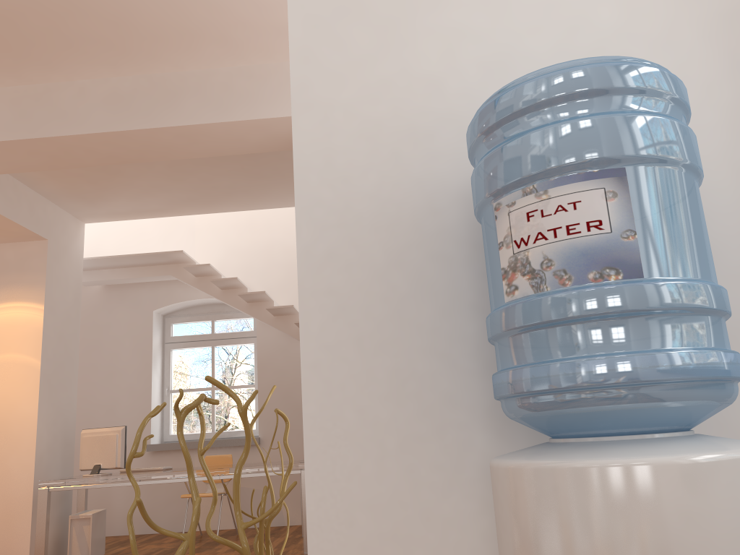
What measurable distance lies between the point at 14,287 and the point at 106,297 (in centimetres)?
195

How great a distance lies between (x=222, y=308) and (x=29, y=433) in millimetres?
2953

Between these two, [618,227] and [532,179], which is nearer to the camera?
[618,227]

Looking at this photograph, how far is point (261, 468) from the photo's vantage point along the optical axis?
218 inches

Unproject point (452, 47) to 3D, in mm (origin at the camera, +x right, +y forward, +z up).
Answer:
(190, 1481, 532)

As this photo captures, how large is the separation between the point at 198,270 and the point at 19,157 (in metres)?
2.78

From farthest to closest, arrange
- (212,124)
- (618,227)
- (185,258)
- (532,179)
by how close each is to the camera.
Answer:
(185,258) > (212,124) > (532,179) > (618,227)

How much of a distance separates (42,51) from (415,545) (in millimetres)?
3983

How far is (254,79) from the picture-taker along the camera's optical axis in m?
4.25

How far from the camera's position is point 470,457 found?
4.15 ft

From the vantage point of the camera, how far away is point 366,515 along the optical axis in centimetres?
125

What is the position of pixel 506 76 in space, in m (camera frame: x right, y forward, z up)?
(0.31, 1.46, 0.46)

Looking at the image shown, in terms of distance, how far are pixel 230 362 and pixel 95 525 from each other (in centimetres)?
417

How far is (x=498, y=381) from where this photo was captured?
1011 millimetres

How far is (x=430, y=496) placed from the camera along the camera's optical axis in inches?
49.3

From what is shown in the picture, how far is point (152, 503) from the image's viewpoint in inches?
294

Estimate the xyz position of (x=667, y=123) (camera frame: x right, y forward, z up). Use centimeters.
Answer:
(44, 96, 23)

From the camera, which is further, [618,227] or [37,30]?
[37,30]

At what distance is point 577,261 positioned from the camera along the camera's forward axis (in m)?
0.92

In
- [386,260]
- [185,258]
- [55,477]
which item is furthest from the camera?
[185,258]

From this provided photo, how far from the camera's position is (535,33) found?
4.84 feet

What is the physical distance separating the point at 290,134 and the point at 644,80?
3.65 meters
